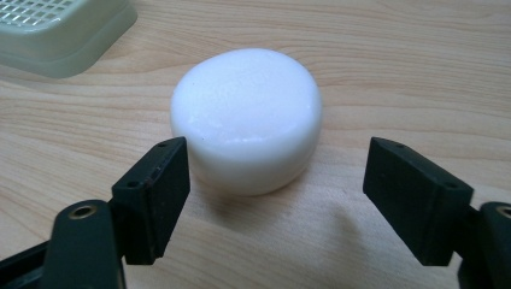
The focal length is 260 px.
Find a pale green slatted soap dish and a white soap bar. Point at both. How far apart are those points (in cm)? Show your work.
Pale green slatted soap dish: pixel (57, 33), depth ~ 15.4 cm
White soap bar: pixel (245, 101), depth ~ 10.6 cm
Difference in the image plane ~ 12.3 cm
Depth difference = 15.4 - 10.6 = 4.8 cm
Total distance = sqrt(difference in the image plane**2 + depth difference**2) = sqrt(12.3**2 + 4.8**2) = 13.2 cm
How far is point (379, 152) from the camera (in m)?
0.09
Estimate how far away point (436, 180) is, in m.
0.07
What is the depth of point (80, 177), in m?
0.13
